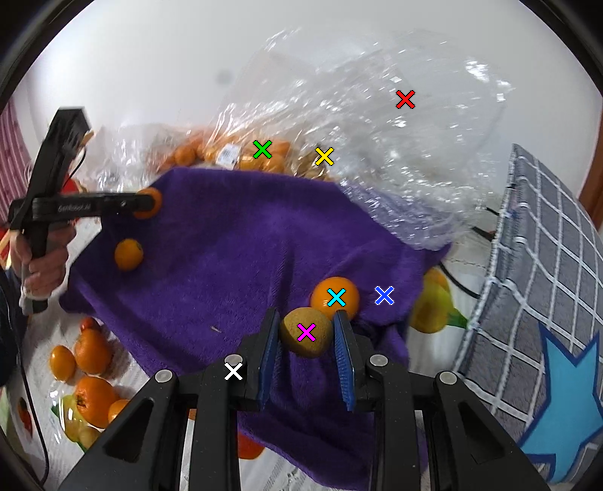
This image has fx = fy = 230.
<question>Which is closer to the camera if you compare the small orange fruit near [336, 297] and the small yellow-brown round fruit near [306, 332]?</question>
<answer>small yellow-brown round fruit</answer>
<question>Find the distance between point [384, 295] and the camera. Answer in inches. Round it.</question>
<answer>6</answer>
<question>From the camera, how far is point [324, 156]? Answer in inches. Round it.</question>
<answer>10</answer>
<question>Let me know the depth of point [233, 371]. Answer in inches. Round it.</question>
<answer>3</answer>
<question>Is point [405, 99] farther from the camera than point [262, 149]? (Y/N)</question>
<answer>N</answer>
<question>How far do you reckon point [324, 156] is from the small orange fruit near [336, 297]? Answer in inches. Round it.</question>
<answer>7</answer>
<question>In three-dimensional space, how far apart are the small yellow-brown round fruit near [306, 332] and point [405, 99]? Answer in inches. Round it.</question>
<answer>9</answer>
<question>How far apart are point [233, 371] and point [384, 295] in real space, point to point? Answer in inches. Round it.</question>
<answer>4</answer>
